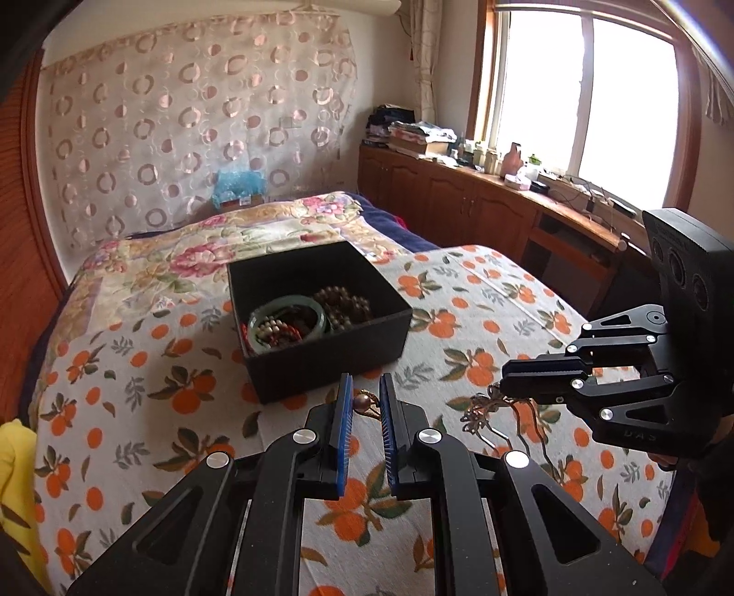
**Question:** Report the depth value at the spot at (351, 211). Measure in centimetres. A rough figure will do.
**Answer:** around 131 cm

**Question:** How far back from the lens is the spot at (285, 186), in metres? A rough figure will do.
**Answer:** around 1.89 m

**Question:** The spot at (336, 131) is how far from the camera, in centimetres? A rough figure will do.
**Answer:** around 182 cm

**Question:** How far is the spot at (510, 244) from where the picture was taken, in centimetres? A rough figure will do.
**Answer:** around 126 cm

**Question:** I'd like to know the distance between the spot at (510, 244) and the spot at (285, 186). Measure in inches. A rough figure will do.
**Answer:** around 62 in

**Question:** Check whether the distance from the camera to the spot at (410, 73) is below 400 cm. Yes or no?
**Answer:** yes

